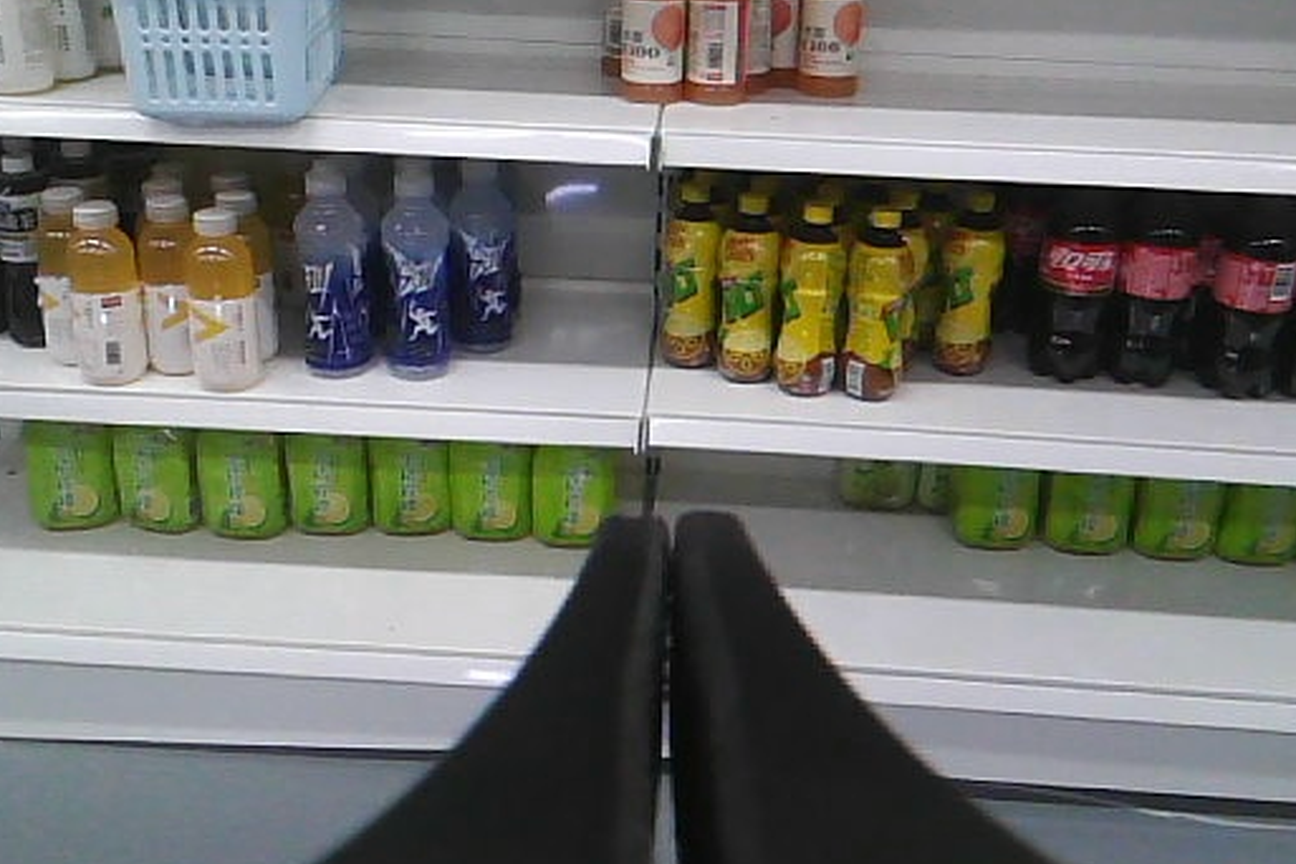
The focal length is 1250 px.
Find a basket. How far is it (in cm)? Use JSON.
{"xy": [228, 6], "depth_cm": 107.8}
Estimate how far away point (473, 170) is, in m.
1.354
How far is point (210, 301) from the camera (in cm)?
124.4
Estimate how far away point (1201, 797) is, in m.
1.364
